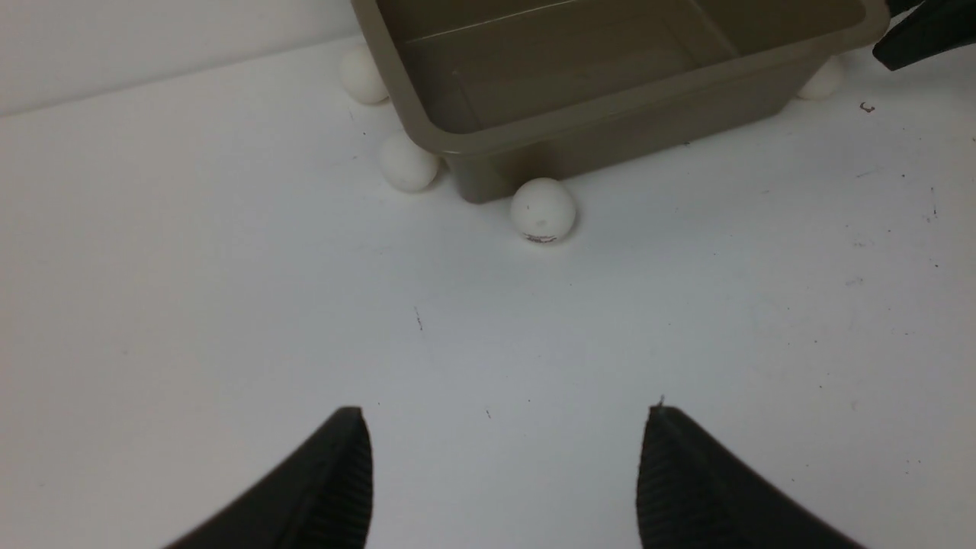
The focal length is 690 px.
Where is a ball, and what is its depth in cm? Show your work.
Location: (544, 207)
Endpoints: (510, 211), (576, 211)
Span in the image = 576 − 510 = 66 px
Actual span ≈ 4.0 cm
Distance = focal length × actual span ÷ span in the image = 690 × 4.0 ÷ 66 = 41.8 cm
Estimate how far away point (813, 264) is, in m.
0.44
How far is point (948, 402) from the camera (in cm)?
38.8
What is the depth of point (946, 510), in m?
0.35
